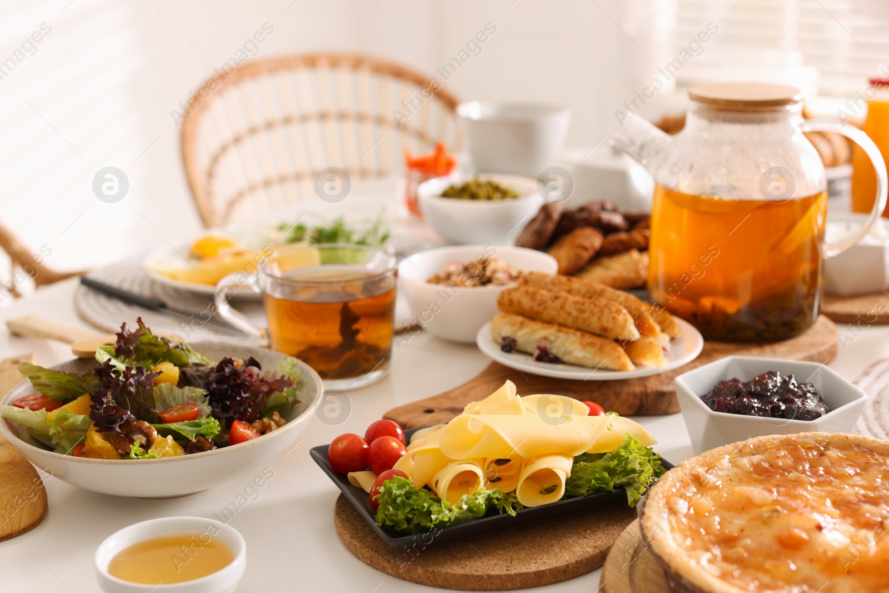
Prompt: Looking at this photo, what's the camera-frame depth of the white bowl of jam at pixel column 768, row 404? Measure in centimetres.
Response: About 86.4 centimetres from the camera.

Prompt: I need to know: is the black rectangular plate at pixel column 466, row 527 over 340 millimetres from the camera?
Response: Yes.

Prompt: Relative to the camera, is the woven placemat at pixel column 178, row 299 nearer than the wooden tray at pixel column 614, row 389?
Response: No.

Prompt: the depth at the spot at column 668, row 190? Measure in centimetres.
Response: Its depth is about 105.2 centimetres.

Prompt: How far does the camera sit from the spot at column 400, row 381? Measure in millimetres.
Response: 1031 millimetres, roughly.

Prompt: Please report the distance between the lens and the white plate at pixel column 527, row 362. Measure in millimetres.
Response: Around 989 millimetres.

